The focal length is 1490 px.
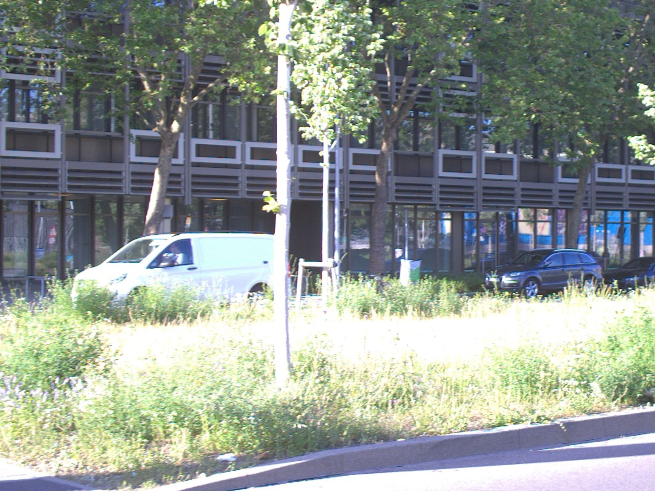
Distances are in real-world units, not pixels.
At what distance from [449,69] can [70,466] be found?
43589 mm

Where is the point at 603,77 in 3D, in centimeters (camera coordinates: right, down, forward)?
(917, -556, 4922)

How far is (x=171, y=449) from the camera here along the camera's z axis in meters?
9.13

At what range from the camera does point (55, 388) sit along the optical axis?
411 inches

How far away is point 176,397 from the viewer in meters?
9.63

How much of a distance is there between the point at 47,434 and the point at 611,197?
6053 cm

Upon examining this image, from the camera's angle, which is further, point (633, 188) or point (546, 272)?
point (633, 188)

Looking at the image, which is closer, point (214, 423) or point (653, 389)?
point (214, 423)

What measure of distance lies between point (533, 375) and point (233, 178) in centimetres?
4290

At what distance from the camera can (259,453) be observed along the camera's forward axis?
906 cm

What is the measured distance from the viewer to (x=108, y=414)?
31.1 feet

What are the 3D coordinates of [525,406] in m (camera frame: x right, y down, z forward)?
(1.48, 1.19, 11.07)

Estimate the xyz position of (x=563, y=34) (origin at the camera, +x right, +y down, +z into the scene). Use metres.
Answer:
(7.64, -6.76, 47.86)

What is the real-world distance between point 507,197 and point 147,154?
18.2 m

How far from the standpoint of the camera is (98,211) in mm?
55311

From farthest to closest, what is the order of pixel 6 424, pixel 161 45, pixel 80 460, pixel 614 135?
pixel 614 135 → pixel 161 45 → pixel 6 424 → pixel 80 460

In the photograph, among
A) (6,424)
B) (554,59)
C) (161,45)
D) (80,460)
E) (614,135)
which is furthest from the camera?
(614,135)

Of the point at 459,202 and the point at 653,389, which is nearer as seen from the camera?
the point at 653,389

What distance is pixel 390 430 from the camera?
9.87 metres

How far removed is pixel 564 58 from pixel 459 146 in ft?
53.4

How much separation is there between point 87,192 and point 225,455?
147 ft

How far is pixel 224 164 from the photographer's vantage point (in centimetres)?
5481

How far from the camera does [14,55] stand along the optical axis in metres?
42.8
